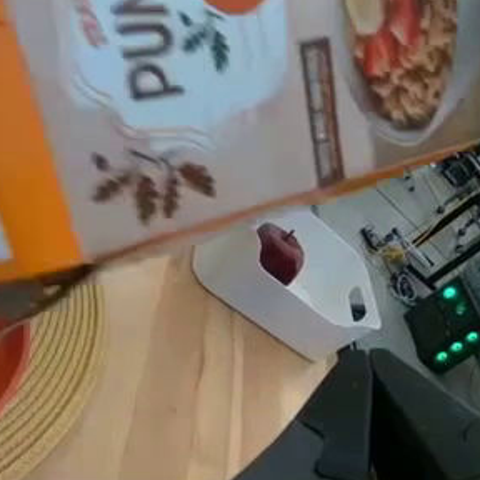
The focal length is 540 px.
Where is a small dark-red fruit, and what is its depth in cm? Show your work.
Location: (279, 250)
Opposite edges: (279, 228), (283, 284)
Span in pixels = √((283 - 279)² + (284 - 228)²) = 56 px
Physical span ≈ 5.5 cm
Distance = focal length × physical span / span in pixels = 540 × 5.5 / 56 = 53.0 cm
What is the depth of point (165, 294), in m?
0.459
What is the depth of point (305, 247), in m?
0.615
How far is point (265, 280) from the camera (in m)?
0.502
